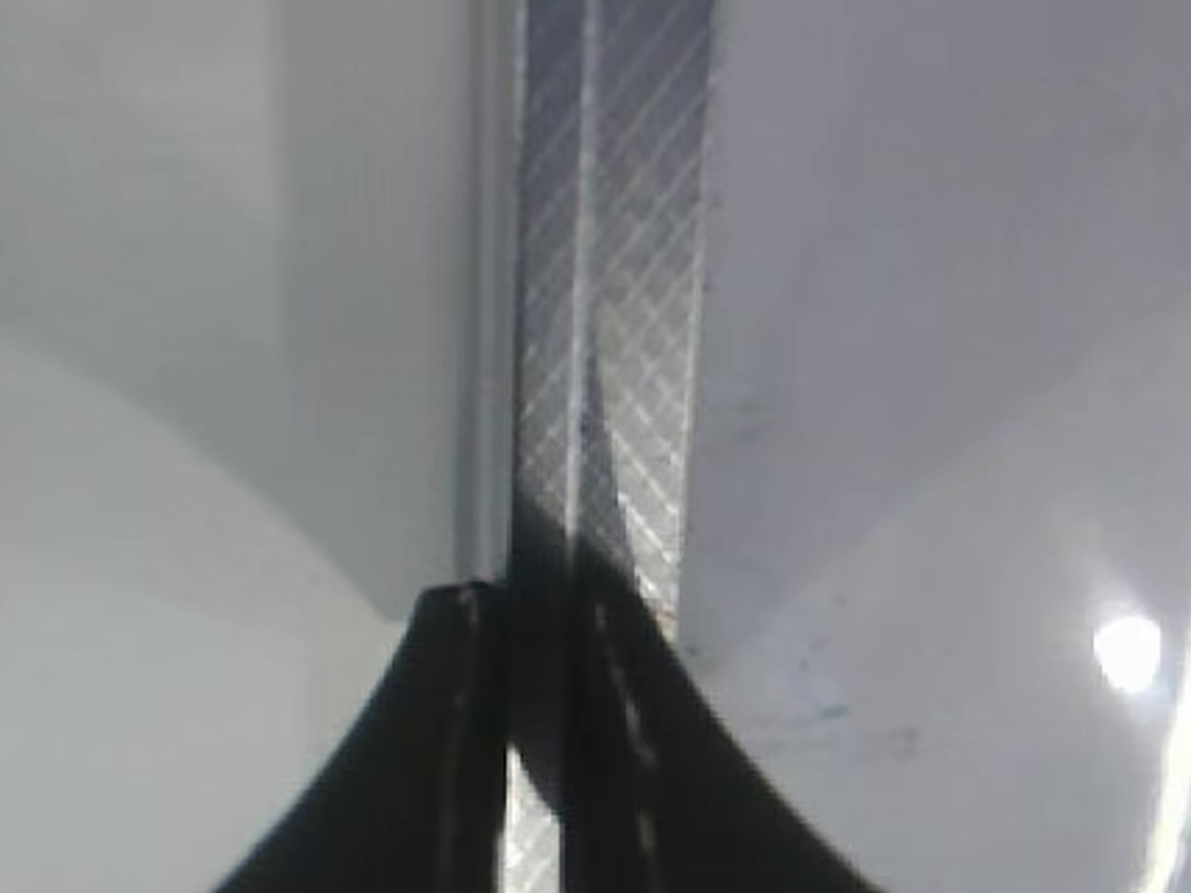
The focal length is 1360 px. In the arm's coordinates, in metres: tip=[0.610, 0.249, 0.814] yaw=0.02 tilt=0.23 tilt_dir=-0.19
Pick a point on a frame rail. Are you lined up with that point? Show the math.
Frame rail: at (619, 210)
Where the gripper would land: (517, 678)
Error right in the image ≈ 0.008 m
Error up in the image ≈ 0.045 m
Image right, in the arm's axes = (cos(yaw), sin(yaw)) = (cos(0.02), sin(0.02)) = (1.000, 0.020)
Image up, in the arm's axes = (-sin(yaw), cos(yaw)) = (-0.020, 1.000)
Move = error right × image right + error up × image up = 0.008 × (1.000, 0.020) + 0.045 × (-0.020, 1.000) = (0.007, 0.045) m
Target = tip + move = (0.610, 0.249) + (0.007, 0.045) = (0.617, 0.294) m
Length of the move = √(0.007² + 0.045²) = 0.046 m
Lined up (within 0.02 m)? 0.046 ≥ 0.02, so no
